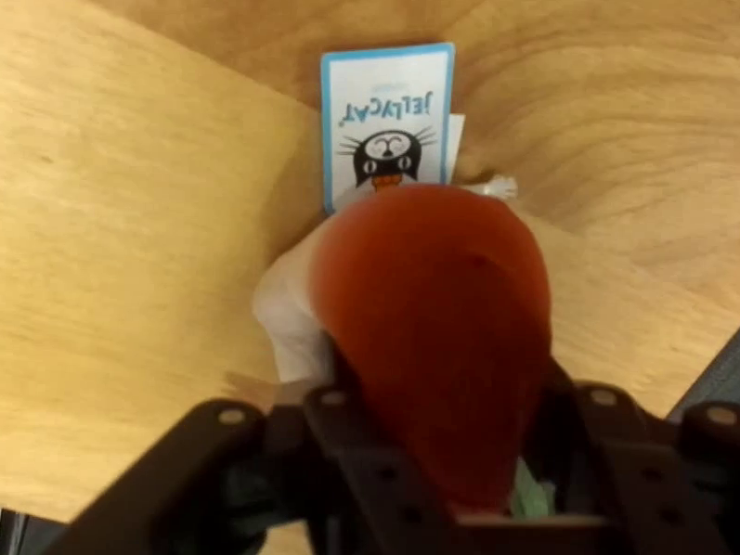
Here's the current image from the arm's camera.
When the point at x=349, y=12 and the point at x=697, y=270 are compared by camera distance, the farther is the point at x=697, y=270.
The estimated depth of the small Jellycat tag @ x=391, y=103 from the camera is 16.5 cm.
A straight line from the point at x=95, y=86 to the small Jellycat tag @ x=391, y=103 would be 6.9 cm long.
The point at x=306, y=116 sits 16.5 cm from the camera.
The point at x=332, y=82 appears at a camera distance of 16.0 cm.
The point at x=530, y=269 and the point at x=532, y=202 differ in depth, and the closer of them is the point at x=530, y=269.
